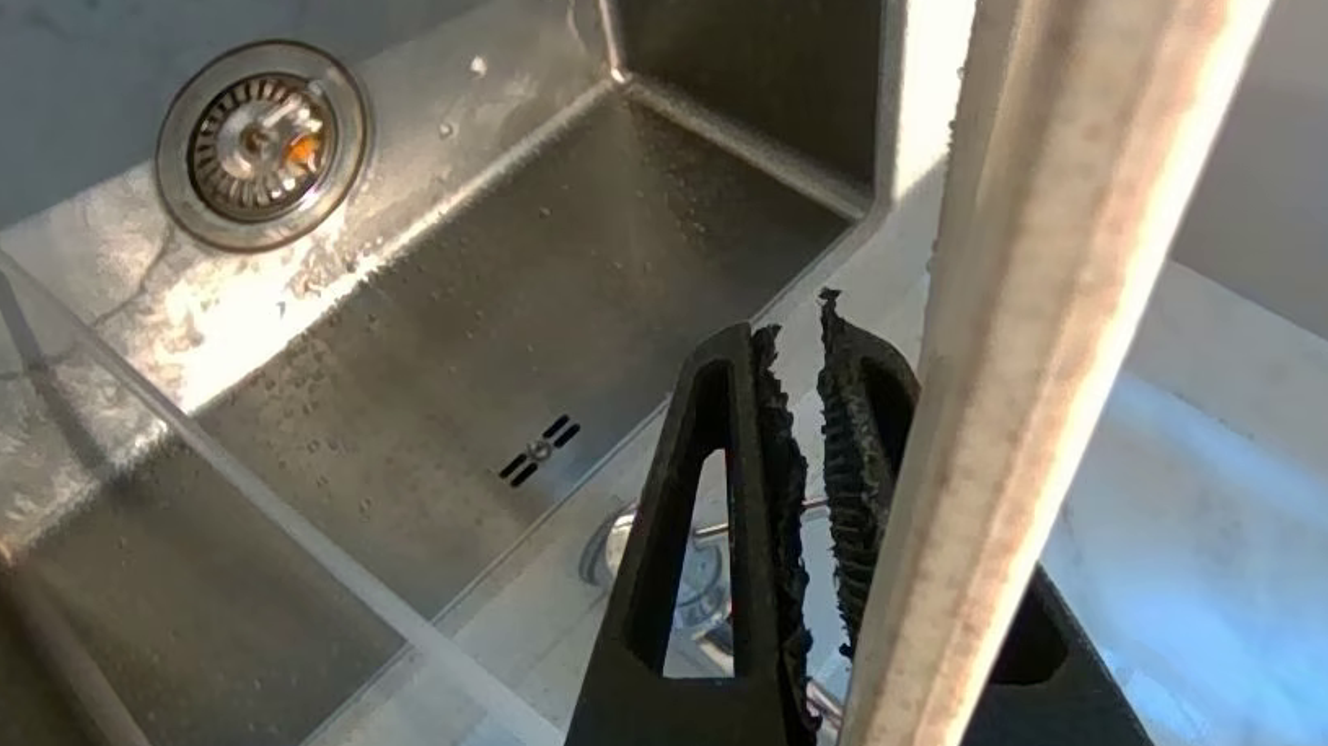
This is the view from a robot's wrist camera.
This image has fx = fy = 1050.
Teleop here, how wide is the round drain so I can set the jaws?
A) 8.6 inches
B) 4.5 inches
B
